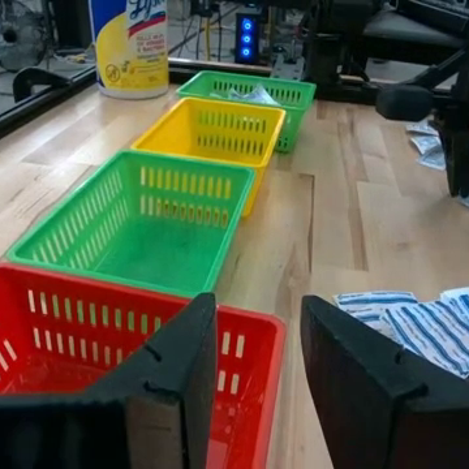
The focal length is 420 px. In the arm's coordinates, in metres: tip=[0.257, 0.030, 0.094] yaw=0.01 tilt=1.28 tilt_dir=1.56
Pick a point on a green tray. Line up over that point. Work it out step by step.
Green tray: at (137, 232)
Going straight down, the gripper lands: below the image
Error right in the image ≈ -0.080 m
Error up in the image ≈ 0.225 m
Image right, in the arm's axes = (cos(yaw), sin(yaw)) = (cos(0.01), sin(0.01)) = (1.000, 0.010)
Image up, in the arm's axes = (-sin(yaw), cos(yaw)) = (-0.010, 1.000)
Move = error right × image right + error up × image up = -0.080 × (1.000, 0.010) + 0.225 × (-0.010, 1.000) = (-0.082, 0.224) m
New position = tip + move = (0.257, 0.030) + (-0.082, 0.224) = (0.175, 0.254) m
Length of the move = √((-0.082)² + 0.224²) = 0.239 m
Lined up before moving (within 0.02 m)? 0.239 ≥ 0.02, so no
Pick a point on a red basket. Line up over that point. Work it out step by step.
Red basket: at (39, 327)
Going straight down, the gripper lands: below the image
Error right in the image ≈ -0.114 m
Error up in the image ≈ 0.092 m
Image right, in the arm's axes = (cos(yaw), sin(yaw)) = (cos(0.01), sin(0.01)) = (1.000, 0.010)
Image up, in the arm's axes = (-sin(yaw), cos(yaw)) = (-0.010, 1.000)
Move = error right × image right + error up × image up = -0.114 × (1.000, 0.010) + 0.092 × (-0.010, 1.000) = (-0.115, 0.091) m
New position = tip + move = (0.257, 0.030) + (-0.115, 0.091) = (0.142, 0.121) m
Length of the move = √((-0.115)² + 0.091²) = 0.147 m
Lined up before moving (within 0.02 m)? 0.147 ≥ 0.02, so no
